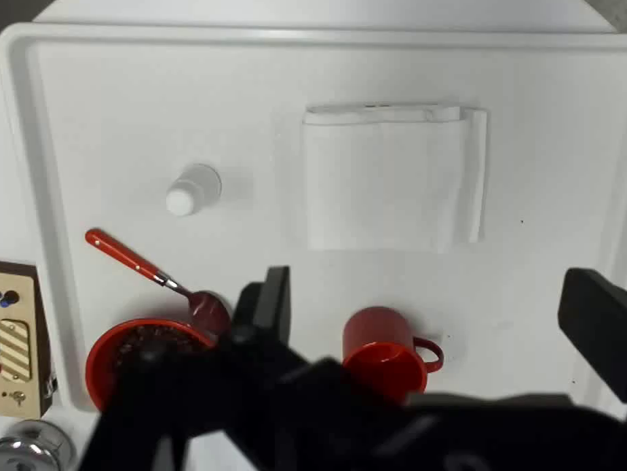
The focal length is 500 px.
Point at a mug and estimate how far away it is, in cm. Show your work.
Position in the image: (385, 363)
Edges: (346, 322), (426, 382)
Apparent size = sqrt((426 - 346)^2 + (382 - 322)^2) = 100 px
Actual size: about 10.8 cm
Distance from the camera = focal length * actual size / apparent size = 500 * 10.8 / 100 = 54.0 cm
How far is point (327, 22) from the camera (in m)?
0.470
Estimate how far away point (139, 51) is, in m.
0.482
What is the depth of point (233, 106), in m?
0.497
